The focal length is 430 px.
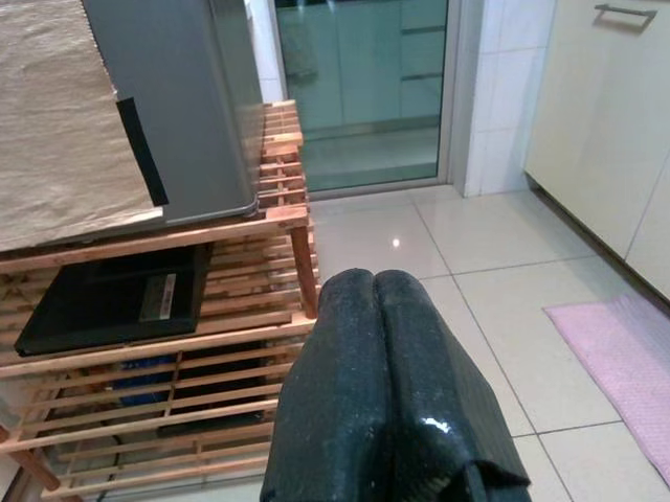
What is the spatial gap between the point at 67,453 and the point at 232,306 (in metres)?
0.52

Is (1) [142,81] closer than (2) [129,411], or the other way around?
(1) [142,81]

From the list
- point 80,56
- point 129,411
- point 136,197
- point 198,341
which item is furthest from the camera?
point 129,411

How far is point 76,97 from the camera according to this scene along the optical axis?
38.6 centimetres

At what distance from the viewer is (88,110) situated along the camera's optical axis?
0.39 meters

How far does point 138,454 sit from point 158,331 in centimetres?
45.9

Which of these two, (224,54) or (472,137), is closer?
(224,54)

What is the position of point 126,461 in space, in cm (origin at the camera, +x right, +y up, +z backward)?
(-42.6, -43.2, -87.0)

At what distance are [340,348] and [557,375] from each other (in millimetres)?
1039

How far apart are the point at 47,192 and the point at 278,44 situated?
3.252ft

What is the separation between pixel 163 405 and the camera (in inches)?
28.19

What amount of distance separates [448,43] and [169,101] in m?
1.21

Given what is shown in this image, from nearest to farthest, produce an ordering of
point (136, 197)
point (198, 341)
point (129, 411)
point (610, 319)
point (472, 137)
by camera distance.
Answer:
point (136, 197) < point (198, 341) < point (129, 411) < point (610, 319) < point (472, 137)

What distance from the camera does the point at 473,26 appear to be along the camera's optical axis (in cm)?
127.8

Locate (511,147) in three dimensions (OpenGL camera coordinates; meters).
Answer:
(0.586, 0.340, -1.436)

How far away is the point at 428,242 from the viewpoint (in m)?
1.34

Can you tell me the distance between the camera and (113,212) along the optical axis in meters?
0.45

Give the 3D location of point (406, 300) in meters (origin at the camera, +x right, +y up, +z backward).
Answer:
(0.012, -0.009, -0.076)

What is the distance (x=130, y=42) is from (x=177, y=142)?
95 mm

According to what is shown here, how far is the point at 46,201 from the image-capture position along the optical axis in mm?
431

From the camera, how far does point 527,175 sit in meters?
1.49

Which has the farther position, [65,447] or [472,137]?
[472,137]

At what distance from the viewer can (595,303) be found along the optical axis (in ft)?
3.57
